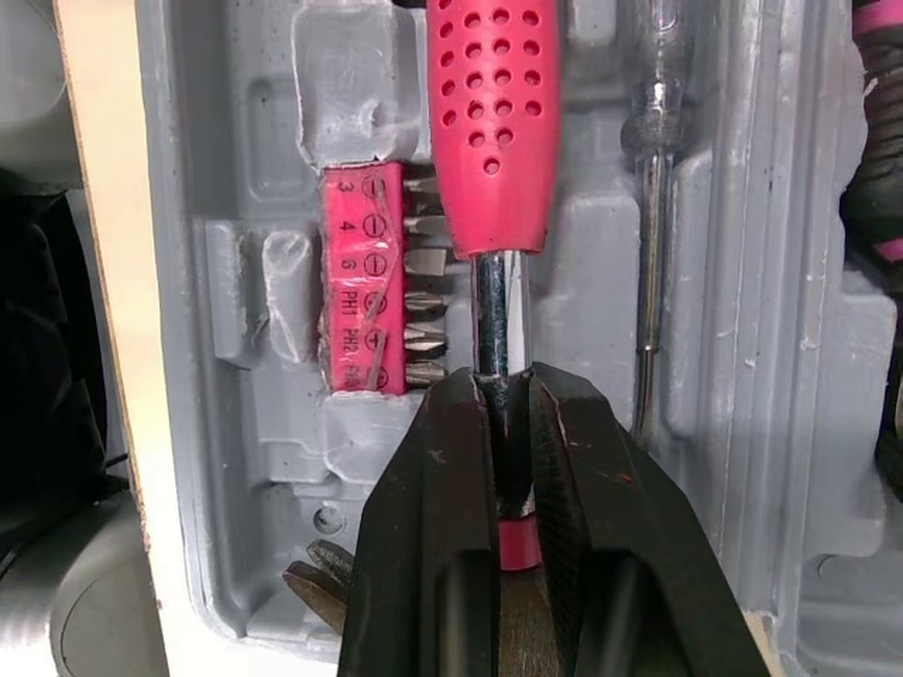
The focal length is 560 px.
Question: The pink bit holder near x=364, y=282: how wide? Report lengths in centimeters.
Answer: Probably around 1.5 cm.

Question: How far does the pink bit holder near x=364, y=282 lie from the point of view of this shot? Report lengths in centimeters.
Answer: About 10.6 cm from the camera.

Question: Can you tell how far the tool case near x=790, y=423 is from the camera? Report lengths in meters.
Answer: I'd say 0.098 m.

